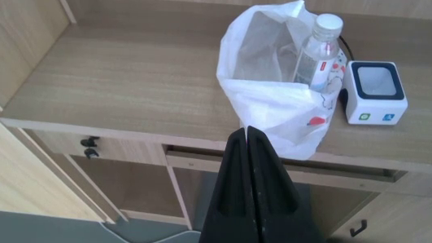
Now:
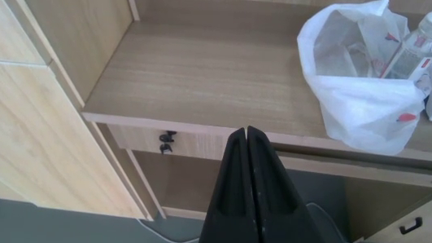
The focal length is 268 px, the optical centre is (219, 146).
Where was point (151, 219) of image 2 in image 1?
[112, 222]
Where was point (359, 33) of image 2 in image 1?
[289, 34]
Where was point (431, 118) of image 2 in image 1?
[350, 121]
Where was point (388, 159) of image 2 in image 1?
[315, 162]
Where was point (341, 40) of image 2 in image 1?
[271, 42]
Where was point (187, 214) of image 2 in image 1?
[147, 216]
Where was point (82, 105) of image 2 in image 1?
[0, 110]
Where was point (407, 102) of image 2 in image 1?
[305, 106]
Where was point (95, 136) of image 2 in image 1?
[24, 141]
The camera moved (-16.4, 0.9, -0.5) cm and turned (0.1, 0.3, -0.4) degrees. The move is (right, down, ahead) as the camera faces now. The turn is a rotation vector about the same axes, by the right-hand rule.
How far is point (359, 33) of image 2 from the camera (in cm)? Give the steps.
Match in image 1: (289, 34)
Lens distortion: small
Without the rotation = (289, 34) rotated by (-0.1, -0.3, 0.4) degrees = (288, 35)
Disparity in x = 288 - 359 = -71 px
Pixels from centre = 288 - 219 = 69 px
Depth = (focal length * move right - pixels from centre * move ahead) / disparity = (268 * (-16.4) - 69 * (-0.5)) / (-71) = (-4395.2 - (-34.5)) / (-71) = -4360.7 / (-71) = 61.4 cm
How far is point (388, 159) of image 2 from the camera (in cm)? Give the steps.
Match in image 1: (315, 162)
Lens distortion: small
Without the rotation = (315, 162) rotated by (-0.1, -0.3, 0.4) degrees = (313, 163)
Disparity in x = 313 - 388 = -75 px
Pixels from centre = 313 - 219 = 94 px
Depth = (focal length * move right - pixels from centre * move ahead) / disparity = (268 * (-16.4) - 94 * (-0.5)) / (-75) = (-4395.2 - (-47)) / (-75) = -4348.2 / (-75) = 58.0 cm
